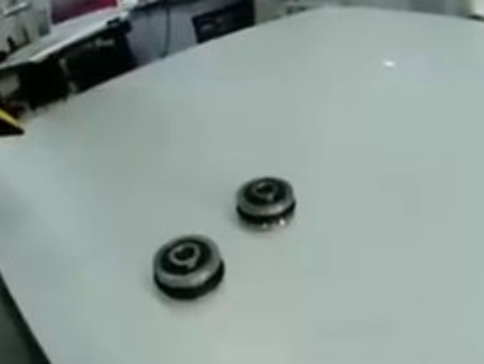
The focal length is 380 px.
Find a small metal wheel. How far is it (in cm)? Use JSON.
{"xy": [187, 264], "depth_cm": 22.0}
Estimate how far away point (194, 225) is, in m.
0.28
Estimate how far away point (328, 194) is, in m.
0.28
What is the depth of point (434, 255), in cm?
20.3
